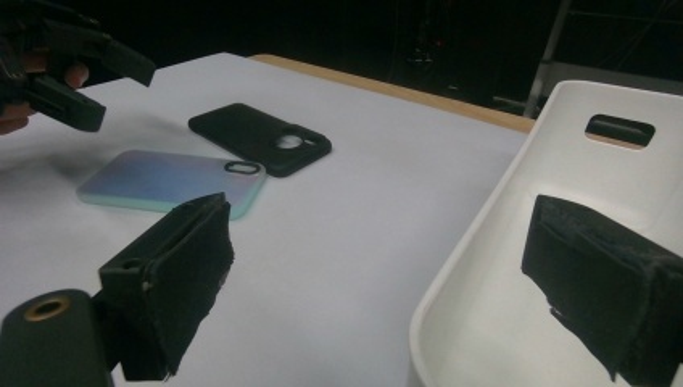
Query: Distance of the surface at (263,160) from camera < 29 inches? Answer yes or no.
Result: Yes.
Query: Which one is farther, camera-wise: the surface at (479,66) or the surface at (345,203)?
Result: As for the surface at (479,66) and the surface at (345,203), the farther away is the surface at (479,66).
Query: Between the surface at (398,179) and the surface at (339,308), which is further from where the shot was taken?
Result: Between the surface at (339,308) and the surface at (398,179), the more distant from the lens is the surface at (398,179).
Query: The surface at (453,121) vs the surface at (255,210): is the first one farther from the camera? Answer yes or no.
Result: Yes.
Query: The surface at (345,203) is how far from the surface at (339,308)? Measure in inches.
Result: The estimated distance from the surface at (345,203) to the surface at (339,308) is 4.0 inches.
